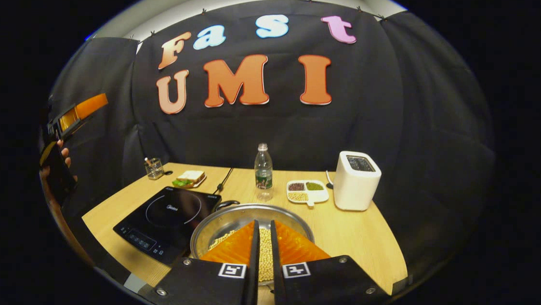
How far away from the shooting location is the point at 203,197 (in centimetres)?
40.9

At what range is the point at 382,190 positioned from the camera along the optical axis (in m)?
0.696

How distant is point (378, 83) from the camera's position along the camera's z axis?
61.6 centimetres

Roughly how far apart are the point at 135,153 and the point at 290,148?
1042mm

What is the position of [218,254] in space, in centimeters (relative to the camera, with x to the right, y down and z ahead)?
(-3.5, 8.0, 8.1)

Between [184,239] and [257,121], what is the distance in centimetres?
64.6

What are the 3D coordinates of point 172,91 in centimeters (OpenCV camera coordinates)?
(-55.5, -39.9, 68.7)

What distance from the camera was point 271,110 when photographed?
0.724 m

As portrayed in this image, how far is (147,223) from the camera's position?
0.252m

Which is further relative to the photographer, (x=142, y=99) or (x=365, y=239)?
(x=142, y=99)

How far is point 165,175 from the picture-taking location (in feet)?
2.005

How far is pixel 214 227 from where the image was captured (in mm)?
290

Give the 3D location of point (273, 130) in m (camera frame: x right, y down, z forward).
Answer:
(0.015, -0.123, 0.757)

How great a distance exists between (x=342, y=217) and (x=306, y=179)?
0.923ft

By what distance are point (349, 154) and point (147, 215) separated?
0.691m

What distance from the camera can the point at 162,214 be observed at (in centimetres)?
30.4

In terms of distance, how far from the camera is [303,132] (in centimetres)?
74.6

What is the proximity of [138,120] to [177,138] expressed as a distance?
38.0 cm

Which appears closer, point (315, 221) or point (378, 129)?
point (315, 221)

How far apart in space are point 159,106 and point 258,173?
77.8 cm

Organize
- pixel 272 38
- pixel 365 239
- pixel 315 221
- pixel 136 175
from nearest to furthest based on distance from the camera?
pixel 365 239, pixel 315 221, pixel 272 38, pixel 136 175

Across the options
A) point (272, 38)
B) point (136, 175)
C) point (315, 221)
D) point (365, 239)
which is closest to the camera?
point (365, 239)
